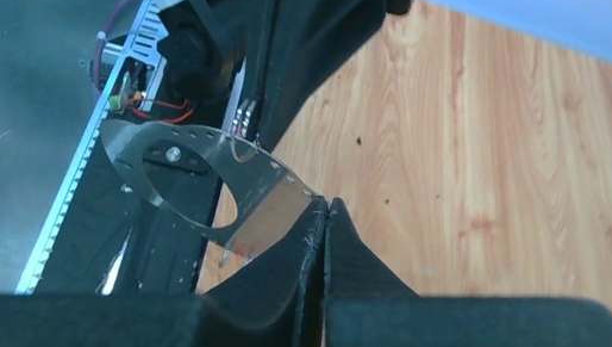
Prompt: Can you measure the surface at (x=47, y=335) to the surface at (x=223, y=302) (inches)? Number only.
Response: 1.7

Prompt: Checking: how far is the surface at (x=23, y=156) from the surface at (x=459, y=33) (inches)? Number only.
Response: 21.1

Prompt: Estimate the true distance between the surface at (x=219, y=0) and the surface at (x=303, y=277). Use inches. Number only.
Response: 14.4

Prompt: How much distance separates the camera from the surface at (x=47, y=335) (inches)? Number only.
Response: 1.3

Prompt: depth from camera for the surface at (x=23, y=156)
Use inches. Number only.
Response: 18.4

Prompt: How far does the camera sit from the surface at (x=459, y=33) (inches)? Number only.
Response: 26.8

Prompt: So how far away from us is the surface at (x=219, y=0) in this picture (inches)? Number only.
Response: 16.3

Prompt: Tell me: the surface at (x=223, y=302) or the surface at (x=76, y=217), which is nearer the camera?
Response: surface at (x=223, y=302)

